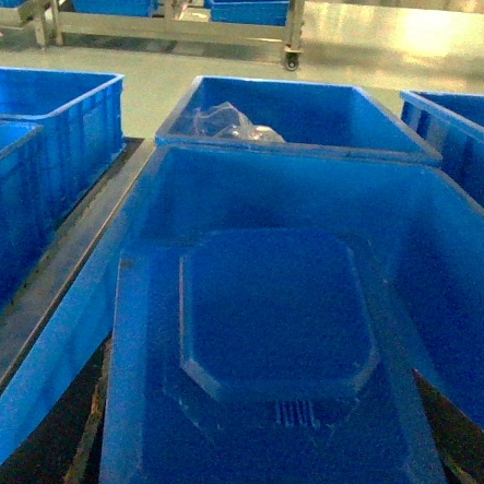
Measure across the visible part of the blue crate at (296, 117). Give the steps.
True span ≈ 34.6 cm
Endpoints: (175, 108), (408, 127)
Span in the image = √((408 − 175)² + (127 − 108)²) = 234 px
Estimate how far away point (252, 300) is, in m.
0.068
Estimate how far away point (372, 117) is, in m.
0.768
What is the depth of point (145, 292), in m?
0.071
